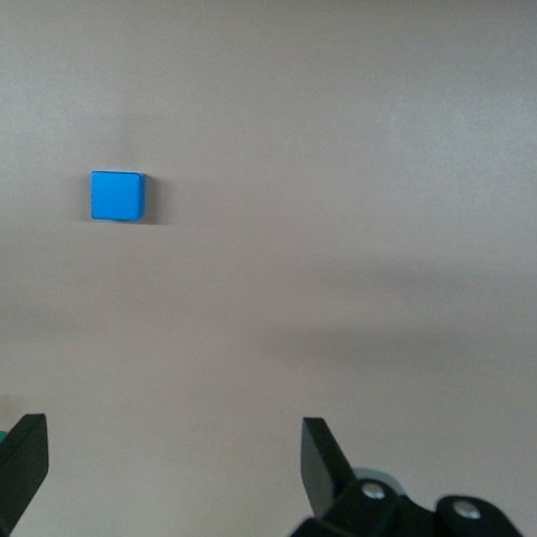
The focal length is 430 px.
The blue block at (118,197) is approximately 5 centimeters in width.
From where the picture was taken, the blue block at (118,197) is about 44 centimeters away.
